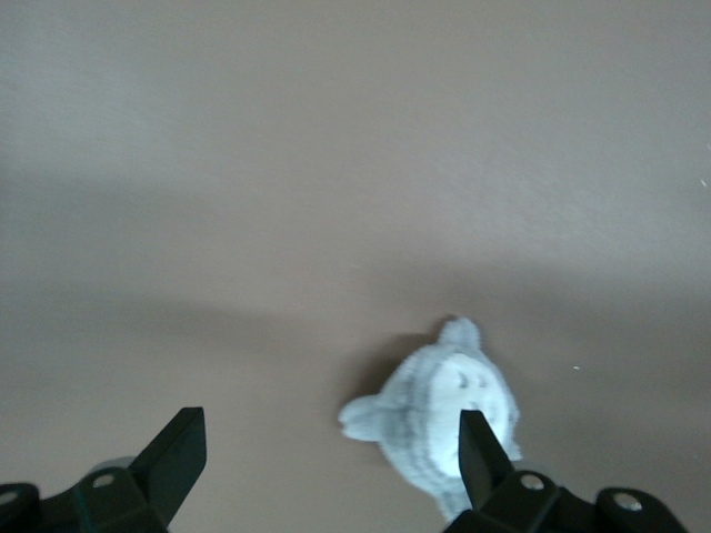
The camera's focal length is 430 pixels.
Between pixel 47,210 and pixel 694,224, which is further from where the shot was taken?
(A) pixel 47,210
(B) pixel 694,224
B

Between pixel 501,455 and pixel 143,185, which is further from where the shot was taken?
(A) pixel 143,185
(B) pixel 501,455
A

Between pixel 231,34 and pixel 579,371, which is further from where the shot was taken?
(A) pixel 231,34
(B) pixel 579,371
B

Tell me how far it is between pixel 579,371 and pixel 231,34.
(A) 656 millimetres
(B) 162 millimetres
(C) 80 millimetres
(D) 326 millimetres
D

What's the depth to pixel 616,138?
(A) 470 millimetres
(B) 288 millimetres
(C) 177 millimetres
B

